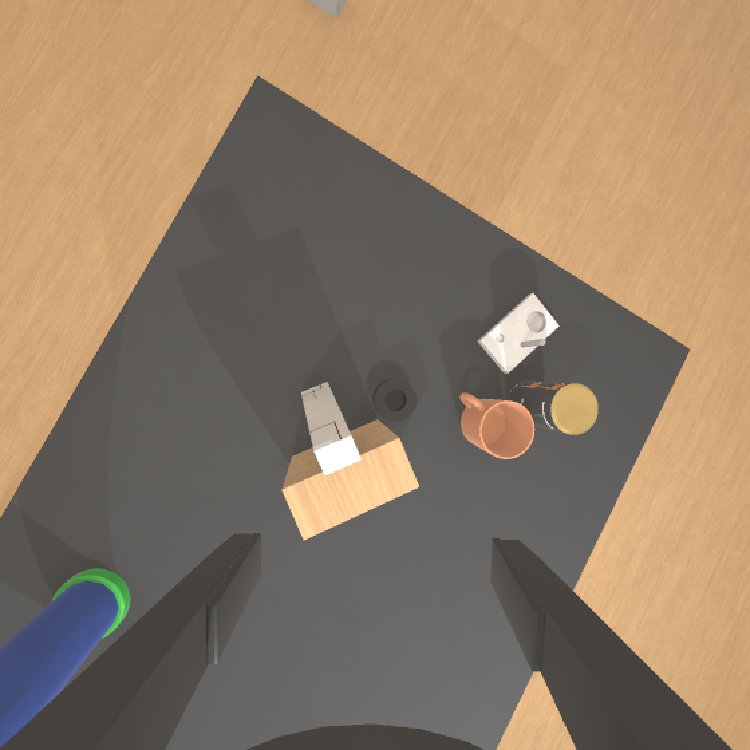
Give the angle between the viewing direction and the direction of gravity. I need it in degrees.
8
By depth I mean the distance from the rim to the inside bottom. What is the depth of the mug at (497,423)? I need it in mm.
75
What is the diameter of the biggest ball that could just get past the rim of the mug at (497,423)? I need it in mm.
74
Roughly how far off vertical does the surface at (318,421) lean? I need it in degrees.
18
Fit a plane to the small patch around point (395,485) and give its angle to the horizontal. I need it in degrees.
0
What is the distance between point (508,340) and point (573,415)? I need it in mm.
153
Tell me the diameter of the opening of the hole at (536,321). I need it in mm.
33
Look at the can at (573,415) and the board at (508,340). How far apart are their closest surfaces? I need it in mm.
26
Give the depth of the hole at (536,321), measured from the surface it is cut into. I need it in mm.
12
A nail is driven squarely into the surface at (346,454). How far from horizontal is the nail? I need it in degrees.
72
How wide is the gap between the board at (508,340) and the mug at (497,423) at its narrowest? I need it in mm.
46
